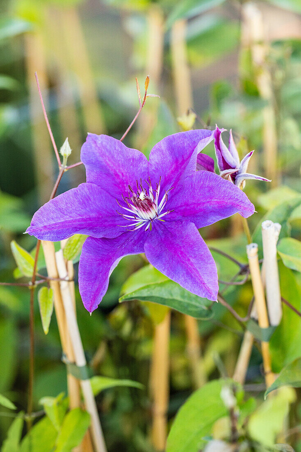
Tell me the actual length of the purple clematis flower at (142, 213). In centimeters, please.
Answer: 12.3 cm
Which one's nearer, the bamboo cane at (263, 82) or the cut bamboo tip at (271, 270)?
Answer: The cut bamboo tip
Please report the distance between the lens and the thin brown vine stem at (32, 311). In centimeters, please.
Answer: 40.0 cm
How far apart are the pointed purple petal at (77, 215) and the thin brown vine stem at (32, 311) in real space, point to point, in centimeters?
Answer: 8.7 cm
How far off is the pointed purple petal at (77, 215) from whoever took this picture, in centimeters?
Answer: 34.8 cm
